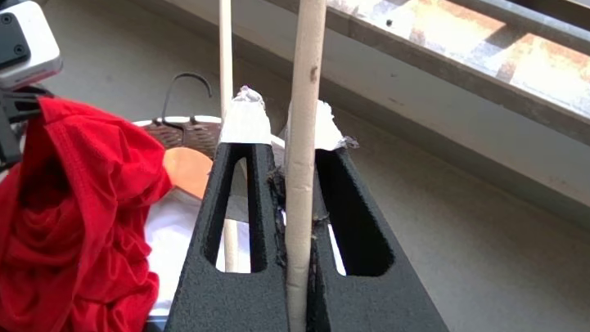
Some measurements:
nearer item, the point at (524, 195) vs the point at (444, 49): The point at (444, 49)
nearer item, the point at (497, 24) vs the point at (457, 285): The point at (497, 24)
nearer item, the point at (65, 259) vs the point at (71, 86): The point at (65, 259)
